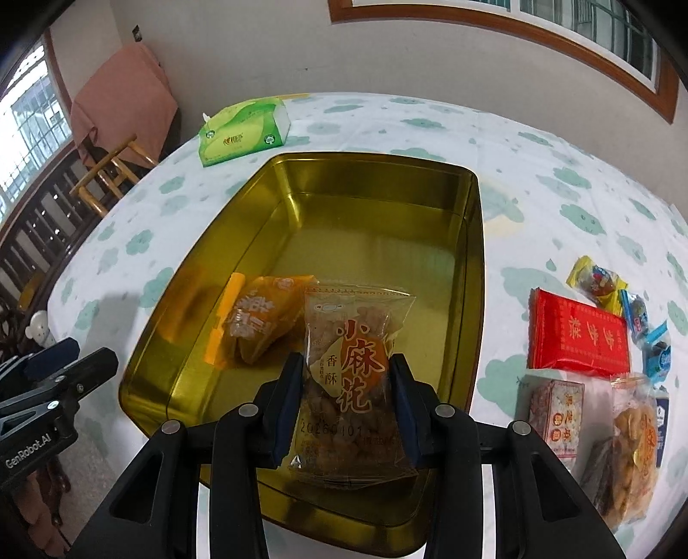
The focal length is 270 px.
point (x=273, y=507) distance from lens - 10.8 centimetres.
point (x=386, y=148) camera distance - 28.9 centimetres.
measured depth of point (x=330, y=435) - 9.3 centimetres.
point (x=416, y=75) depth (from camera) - 79.6 centimetres.
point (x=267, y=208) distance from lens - 22.3 centimetres.
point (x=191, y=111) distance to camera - 148.7 centimetres.
